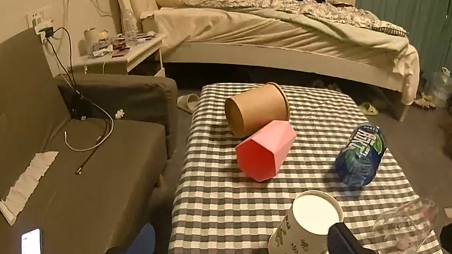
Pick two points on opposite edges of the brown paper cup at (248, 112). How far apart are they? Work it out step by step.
Physical span ≈ 11.2 cm
Edges: (227, 121), (287, 98)
Apparent span = sqrt((287 - 227)^2 + (121 - 98)^2) = 64 px
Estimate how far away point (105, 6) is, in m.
1.03
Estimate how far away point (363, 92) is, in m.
1.70
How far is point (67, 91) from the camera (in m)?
0.73
